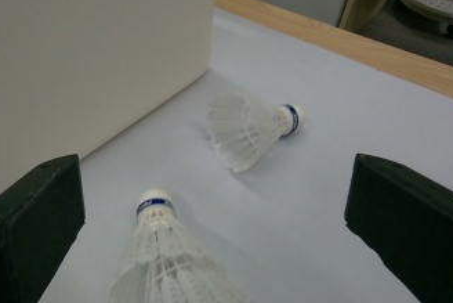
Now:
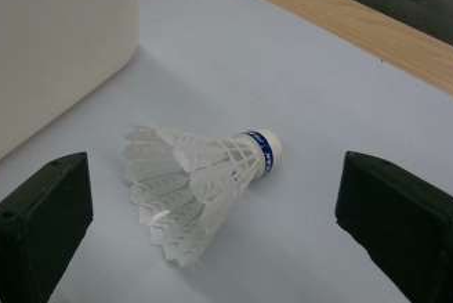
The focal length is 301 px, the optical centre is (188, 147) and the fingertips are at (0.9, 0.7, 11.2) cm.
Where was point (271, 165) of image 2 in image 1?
[296, 126]
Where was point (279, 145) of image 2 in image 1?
[303, 115]
